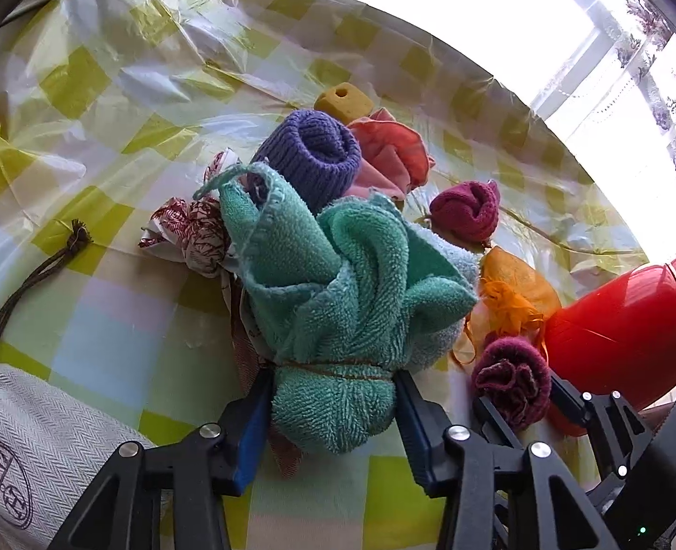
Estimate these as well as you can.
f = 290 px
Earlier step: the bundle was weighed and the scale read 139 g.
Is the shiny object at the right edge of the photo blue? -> No, it's red.
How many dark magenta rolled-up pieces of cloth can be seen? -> There are two dark magenta rolled-up pieces of cloth.
In the actual world, the spot at pixel (443, 76) is how far from the tabletop at (117, 306)? -> The distance is about 517 millimeters.
What's the distance between the spot at pixel (424, 59) and the spot at pixel (254, 514)? -> The distance is about 554 millimeters.
Report the depth value at the spot at pixel (443, 76). -> It's roughly 375 millimeters from the lens.
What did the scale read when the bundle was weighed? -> 139 g
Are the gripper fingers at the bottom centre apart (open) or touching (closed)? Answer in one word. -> Open
